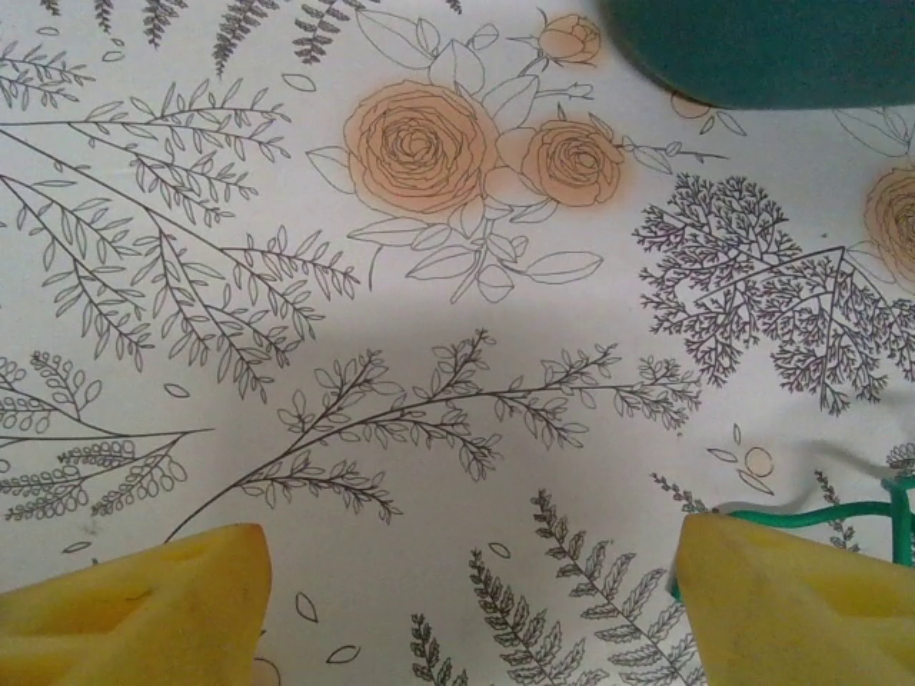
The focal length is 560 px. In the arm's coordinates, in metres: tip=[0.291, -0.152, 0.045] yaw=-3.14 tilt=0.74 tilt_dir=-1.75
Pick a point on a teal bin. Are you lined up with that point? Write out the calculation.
Teal bin: at (732, 53)
Going straight down, the gripper lands at: (450, 537)
Gap right in the picture ≈ 0.065 m
Gap up in the picture ≈ 0.111 m
Picture right, in the arm's axes = (cos(yaw), sin(yaw)) = (cos(-3.14), sin(-3.14)) = (-1.000, -0.002)
Picture up, in the arm's axes = (-sin(yaw), cos(yaw)) = (0.002, -1.000)
Move = gap right * picture right + gap up * picture up = 0.065 * (-1.000, -0.002) + 0.111 * (0.002, -1.000) = (-0.065, -0.111) m
Goal = tip + move = (0.291, -0.152) + (-0.065, -0.111) = (0.226, -0.263) m
Length of the move = sqrt((-0.065)^2 + (-0.111)^2) = 0.129 m
Lined up (within 0.02 m)? 0.129 >= 0.02, so no
